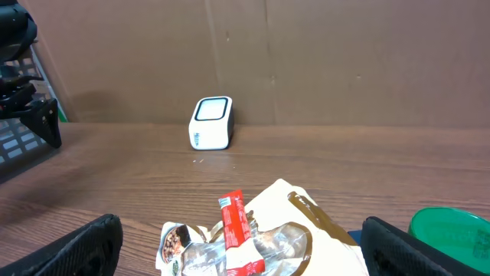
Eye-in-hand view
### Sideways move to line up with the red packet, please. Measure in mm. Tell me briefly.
Approximately 4 mm left.

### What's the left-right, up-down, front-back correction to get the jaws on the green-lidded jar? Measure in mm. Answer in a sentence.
Go 171 mm right, 81 mm down and 80 mm forward.

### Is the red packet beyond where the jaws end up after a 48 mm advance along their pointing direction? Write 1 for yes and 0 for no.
1

